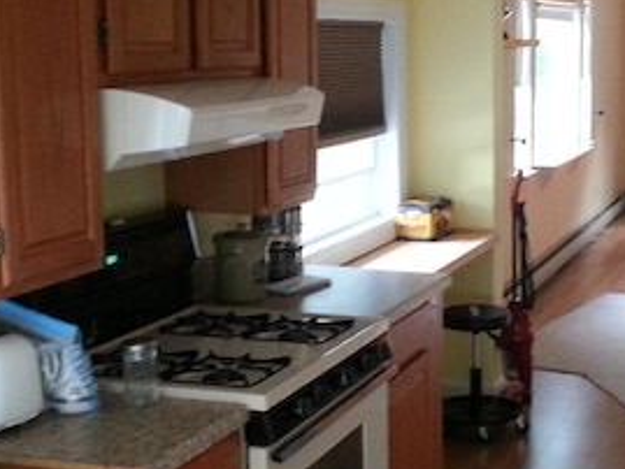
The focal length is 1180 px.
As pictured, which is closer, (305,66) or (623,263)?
(305,66)

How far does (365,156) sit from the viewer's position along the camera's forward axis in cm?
523

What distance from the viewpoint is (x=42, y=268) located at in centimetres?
244

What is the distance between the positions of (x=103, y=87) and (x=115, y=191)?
0.74 metres

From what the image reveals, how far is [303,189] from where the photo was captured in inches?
143

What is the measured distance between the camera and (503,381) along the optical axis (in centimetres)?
545

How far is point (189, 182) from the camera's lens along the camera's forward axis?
3.53 metres

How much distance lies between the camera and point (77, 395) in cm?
254

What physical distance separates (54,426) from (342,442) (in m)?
0.76

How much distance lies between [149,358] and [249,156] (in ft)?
3.08

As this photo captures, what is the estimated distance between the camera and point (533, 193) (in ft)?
24.7

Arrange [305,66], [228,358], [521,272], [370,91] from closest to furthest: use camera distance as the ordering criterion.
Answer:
[228,358] < [305,66] < [370,91] < [521,272]

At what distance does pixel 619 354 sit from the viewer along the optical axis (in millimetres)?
6113

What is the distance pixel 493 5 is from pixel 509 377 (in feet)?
5.43

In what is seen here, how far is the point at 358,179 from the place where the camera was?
518 centimetres

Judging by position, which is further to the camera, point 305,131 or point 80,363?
point 305,131

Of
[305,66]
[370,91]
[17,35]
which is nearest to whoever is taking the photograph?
[17,35]

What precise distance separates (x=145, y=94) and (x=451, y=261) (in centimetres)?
231

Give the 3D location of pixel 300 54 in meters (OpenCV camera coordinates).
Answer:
(-0.03, -0.53, 3.52)

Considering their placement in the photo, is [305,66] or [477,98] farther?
[477,98]

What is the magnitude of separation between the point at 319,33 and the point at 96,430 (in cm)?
240

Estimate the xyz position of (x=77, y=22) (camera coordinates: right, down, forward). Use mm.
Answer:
(-478, -434, 2483)

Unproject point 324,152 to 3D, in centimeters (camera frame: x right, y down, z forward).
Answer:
(5, -34, 485)
